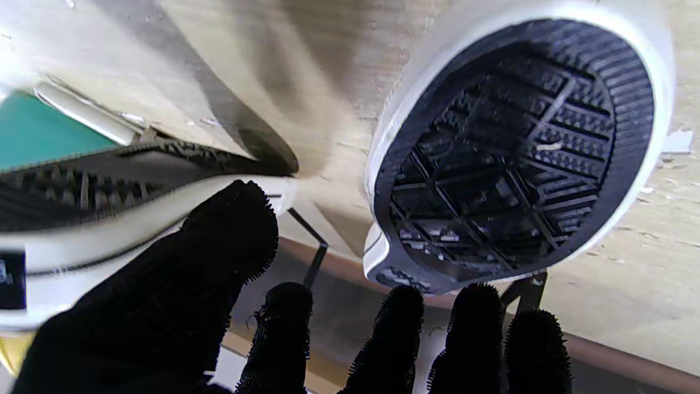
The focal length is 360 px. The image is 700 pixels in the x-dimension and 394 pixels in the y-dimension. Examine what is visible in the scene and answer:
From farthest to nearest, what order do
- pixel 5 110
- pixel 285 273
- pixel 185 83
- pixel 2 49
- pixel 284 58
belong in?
pixel 285 273
pixel 5 110
pixel 2 49
pixel 185 83
pixel 284 58

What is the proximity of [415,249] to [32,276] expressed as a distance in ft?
0.479

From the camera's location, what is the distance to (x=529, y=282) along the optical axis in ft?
0.949

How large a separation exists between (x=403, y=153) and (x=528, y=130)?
37 mm

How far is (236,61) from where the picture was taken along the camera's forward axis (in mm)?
195

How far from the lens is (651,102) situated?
8.0cm

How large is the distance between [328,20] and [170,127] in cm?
27.3

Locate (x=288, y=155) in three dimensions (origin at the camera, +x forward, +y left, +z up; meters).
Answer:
(0.295, 0.051, 0.034)

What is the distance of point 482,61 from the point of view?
8.6cm

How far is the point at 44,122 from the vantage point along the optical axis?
0.431 metres

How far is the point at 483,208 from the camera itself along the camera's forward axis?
12.6cm

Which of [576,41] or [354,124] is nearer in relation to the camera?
[576,41]

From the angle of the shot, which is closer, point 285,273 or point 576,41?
point 576,41

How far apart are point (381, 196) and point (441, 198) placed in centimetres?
2.4

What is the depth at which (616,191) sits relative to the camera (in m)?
0.099

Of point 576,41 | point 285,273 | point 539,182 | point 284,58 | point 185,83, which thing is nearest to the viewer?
point 576,41

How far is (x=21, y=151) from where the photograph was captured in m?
0.413

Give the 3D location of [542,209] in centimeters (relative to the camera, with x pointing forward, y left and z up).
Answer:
(11.5, -6.2, -0.4)

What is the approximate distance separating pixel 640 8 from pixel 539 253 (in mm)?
87

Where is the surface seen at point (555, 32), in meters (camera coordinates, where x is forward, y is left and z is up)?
(0.077, -0.043, 0.034)

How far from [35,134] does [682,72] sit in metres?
0.572

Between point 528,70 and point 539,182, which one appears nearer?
point 528,70

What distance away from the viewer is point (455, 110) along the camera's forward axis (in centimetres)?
9.8
